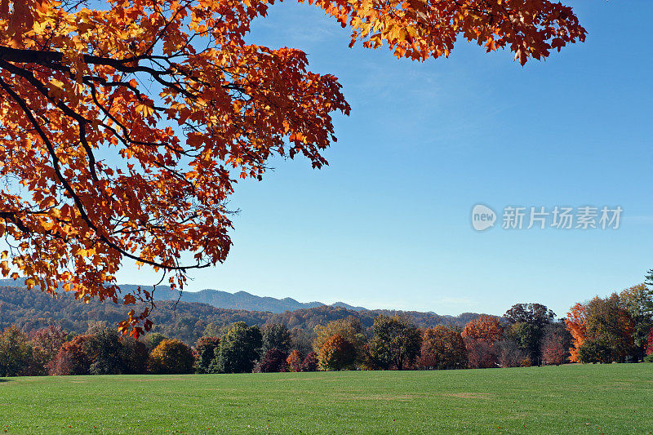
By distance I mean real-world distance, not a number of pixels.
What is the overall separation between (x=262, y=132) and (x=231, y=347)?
71.7 metres

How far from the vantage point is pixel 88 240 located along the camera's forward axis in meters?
6.89

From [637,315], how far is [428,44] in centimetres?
8362

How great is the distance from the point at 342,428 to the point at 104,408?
14277mm

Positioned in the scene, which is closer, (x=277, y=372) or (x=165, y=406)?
(x=165, y=406)

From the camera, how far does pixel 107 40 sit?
18.6 feet

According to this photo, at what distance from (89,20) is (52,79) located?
2.79ft

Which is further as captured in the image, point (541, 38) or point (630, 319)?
point (630, 319)

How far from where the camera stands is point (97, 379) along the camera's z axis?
50188 millimetres

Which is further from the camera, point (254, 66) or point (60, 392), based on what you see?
point (60, 392)

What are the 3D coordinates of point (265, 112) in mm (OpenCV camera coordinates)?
(-868, -1502, 6270)

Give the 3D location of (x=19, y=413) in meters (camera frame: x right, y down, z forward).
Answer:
(-15.79, 10.09, 22.64)

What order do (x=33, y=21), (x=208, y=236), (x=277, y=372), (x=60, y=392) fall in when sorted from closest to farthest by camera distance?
(x=33, y=21), (x=208, y=236), (x=60, y=392), (x=277, y=372)

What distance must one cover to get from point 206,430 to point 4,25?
54.1ft

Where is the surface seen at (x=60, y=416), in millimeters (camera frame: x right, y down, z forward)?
(-12934, 9695, 21391)

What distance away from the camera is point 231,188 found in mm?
8352

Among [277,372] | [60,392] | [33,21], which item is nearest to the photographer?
[33,21]

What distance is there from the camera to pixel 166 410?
2359 centimetres

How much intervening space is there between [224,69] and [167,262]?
12.4 feet

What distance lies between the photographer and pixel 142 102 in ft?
21.6

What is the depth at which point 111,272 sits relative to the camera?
7.51m

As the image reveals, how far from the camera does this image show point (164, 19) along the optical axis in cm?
581

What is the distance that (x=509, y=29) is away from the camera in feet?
15.7
